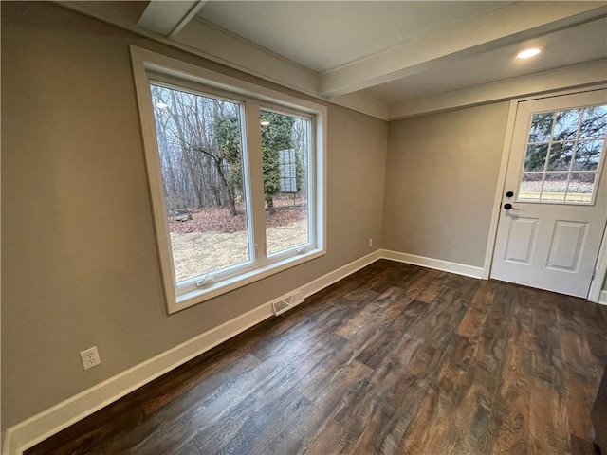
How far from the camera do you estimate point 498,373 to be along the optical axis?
162cm

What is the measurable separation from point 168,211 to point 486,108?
3.52m

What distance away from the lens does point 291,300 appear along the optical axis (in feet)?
8.16

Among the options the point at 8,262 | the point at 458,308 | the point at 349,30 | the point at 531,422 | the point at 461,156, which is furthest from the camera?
the point at 461,156

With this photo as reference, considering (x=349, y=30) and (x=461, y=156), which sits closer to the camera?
(x=349, y=30)

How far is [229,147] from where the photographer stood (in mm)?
1962

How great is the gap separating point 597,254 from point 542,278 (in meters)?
0.50

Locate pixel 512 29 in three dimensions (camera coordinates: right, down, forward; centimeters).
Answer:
(123, -116, 142)

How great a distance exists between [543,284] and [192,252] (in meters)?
3.74

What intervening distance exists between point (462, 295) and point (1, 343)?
11.6 ft

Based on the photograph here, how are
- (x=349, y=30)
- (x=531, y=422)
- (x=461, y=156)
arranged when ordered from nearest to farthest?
(x=531, y=422)
(x=349, y=30)
(x=461, y=156)

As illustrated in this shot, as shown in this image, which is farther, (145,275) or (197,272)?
(197,272)

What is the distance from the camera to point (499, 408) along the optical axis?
1374mm

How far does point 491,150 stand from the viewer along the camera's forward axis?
2844 millimetres

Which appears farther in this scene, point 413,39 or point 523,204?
point 523,204

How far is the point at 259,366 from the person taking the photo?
5.61ft

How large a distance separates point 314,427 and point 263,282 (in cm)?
118

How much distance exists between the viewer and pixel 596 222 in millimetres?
2404

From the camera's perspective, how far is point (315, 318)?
2.30 m

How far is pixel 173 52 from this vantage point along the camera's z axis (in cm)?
149

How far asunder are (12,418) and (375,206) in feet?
12.3

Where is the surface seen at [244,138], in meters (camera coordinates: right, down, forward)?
(-0.50, -0.75, 2.04)

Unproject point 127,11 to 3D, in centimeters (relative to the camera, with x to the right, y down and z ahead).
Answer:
(-93, -114, 127)
